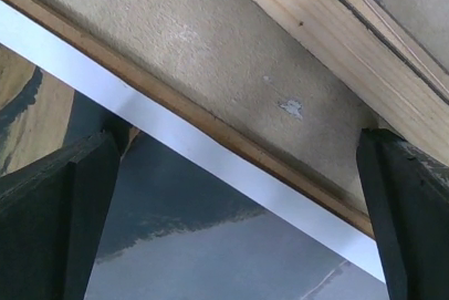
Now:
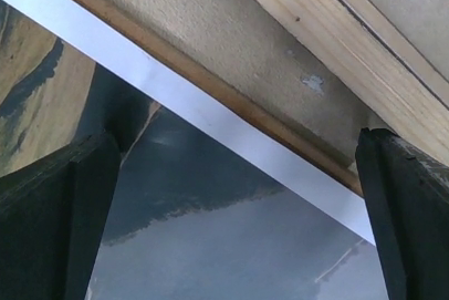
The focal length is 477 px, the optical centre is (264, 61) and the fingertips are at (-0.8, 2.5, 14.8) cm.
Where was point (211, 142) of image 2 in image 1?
[191, 165]
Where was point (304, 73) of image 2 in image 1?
[282, 98]
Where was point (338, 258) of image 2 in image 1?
[323, 278]
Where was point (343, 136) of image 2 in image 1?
[324, 158]
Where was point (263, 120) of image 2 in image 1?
[241, 145]
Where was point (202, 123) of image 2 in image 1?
[181, 148]
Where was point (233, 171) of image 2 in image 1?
[214, 193]
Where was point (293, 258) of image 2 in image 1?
[278, 277]
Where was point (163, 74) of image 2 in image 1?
[140, 101]
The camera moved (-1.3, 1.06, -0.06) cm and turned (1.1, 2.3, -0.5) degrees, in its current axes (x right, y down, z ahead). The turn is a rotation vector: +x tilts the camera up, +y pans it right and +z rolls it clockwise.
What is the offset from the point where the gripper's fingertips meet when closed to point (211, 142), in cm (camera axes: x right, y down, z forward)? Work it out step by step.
In image 1: (191, 165)
Lens distortion: small
With the camera's turn undone = (191, 165) rotated by (-1.1, -2.3, 0.5) degrees = (170, 175)
Shift in x = 170 - 211 = -41 px
Pixels from centre = 170 - 264 = -94 px
Depth = (focal length × move right - pixels from centre × move ahead) / shift = (477 × (-1.3) - (-94) × (-0.06)) / (-41) = (-620.1 - 5.64) / (-41) = -625.74 / (-41) = 15.3 cm
Right of the camera = (x - centre x) × depth / focal length = (211 - 264) × 15.3 / 477 = -1.7 cm
Down from the camera = (y - centre y) × depth / focal length = (142 - 61) × 15.3 / 477 = 2.6 cm
Offset = (right, down, depth) - fingertips = (-1.7, 2.6, 15.3) - (-0.8, 2.5, 14.8) = (-0.9, 0.1, 0.5) cm
Between the fingers? yes
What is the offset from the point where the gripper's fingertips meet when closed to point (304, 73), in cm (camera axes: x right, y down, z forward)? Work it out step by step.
In image 1: (282, 98)
Lens distortion: small
With the camera's turn undone = (282, 98) rotated by (-1.1, -2.3, 0.5) degrees = (262, 107)
Shift in x = 262 - 304 = -42 px
Pixels from centre = 262 - 264 = -2 px
Depth = (focal length × move right - pixels from centre × move ahead) / shift = (477 × (-1.3) - (-2) × (-0.06)) / (-42) = (-620.1 - 0.12) / (-42) = -620.22 / (-42) = 14.8 cm
Right of the camera = (x - centre x) × depth / focal length = (304 - 264) × 14.8 / 477 = 1.2 cm
Down from the camera = (y - centre y) × depth / focal length = (73 - 61) × 14.8 / 477 = 0.4 cm
Offset = (right, down, depth) - fingertips = (1.2, 0.4, 14.8) - (-0.8, 2.5, 14.8) = (2.0, -2.1, 0.0) cm
Between the fingers? no
